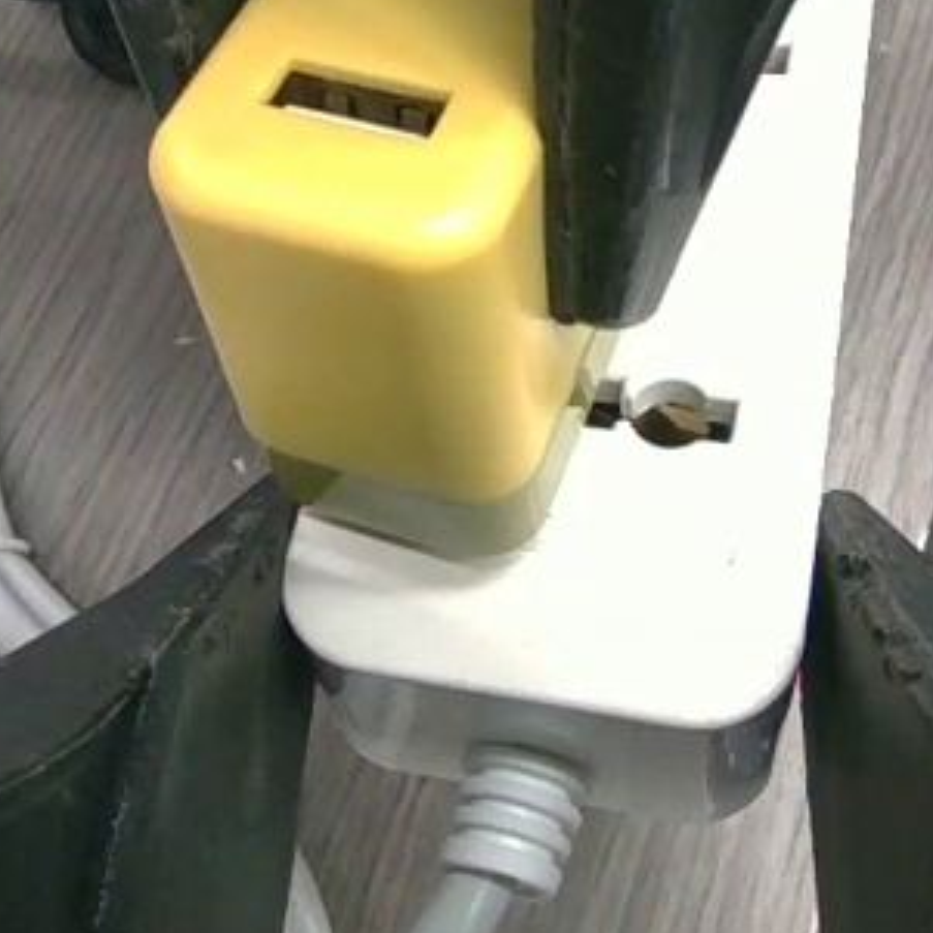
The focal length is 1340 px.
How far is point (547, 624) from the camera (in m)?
0.118
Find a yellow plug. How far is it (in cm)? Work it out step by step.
Position in the image: (345, 153)
Endpoints: (174, 240), (541, 181)
Size in the image = sqrt((541 - 174)^2 + (240 - 181)^2) = 372 px
Real size: about 2.5 cm
Distance from the camera = focal length * real size / size in the image = 1340 * 2.5 / 372 = 9.0 cm
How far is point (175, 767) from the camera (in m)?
0.094
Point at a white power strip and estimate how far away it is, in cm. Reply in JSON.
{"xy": [593, 649], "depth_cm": 11.6}
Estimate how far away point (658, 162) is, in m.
0.089
